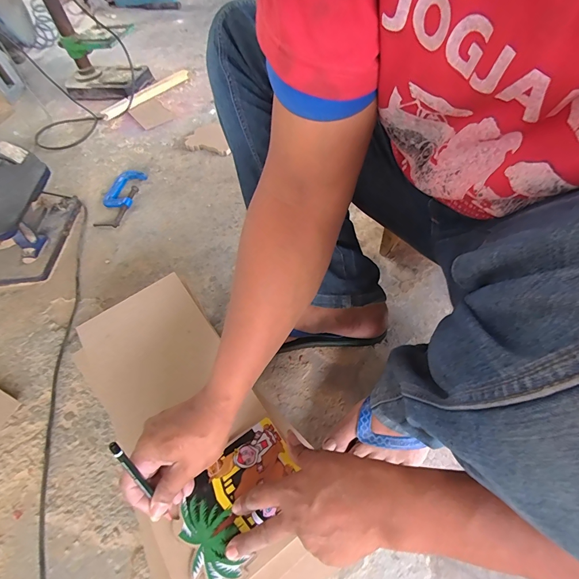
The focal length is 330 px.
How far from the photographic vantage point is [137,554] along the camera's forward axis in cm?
42.5

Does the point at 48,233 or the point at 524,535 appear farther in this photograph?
the point at 48,233

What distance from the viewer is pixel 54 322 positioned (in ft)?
2.121

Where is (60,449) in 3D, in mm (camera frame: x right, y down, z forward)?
(-351, 245, 506)

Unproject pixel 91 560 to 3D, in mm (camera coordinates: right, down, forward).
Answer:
(-256, 351, 428)

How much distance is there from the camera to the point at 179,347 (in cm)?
49.6

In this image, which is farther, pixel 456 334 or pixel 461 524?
pixel 461 524

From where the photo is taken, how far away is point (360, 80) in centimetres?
22.9

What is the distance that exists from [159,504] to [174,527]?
0.050m

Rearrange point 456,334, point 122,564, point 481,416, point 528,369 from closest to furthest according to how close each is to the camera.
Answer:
point 528,369 → point 481,416 → point 456,334 → point 122,564

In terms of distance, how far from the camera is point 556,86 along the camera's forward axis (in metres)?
0.150

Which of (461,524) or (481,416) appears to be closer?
(481,416)

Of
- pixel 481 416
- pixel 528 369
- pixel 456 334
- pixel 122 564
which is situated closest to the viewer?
pixel 528 369

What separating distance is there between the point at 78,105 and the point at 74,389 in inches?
41.31

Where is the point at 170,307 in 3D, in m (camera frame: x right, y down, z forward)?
(-0.195, 0.030, 0.541)

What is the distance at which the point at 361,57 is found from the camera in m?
0.217

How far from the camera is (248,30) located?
0.394m

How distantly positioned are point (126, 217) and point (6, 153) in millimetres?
280

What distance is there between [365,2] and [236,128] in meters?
0.295

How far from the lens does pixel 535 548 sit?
0.762ft

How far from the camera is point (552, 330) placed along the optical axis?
0.361 ft

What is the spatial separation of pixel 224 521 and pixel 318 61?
0.448 m

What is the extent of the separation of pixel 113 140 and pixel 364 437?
3.476ft
